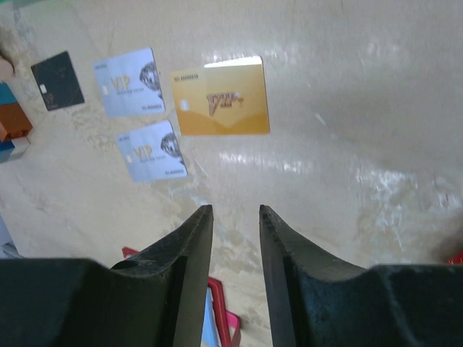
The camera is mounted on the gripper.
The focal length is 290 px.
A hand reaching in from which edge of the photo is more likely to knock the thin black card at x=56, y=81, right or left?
left
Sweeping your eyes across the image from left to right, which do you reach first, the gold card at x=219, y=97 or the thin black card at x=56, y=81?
the thin black card
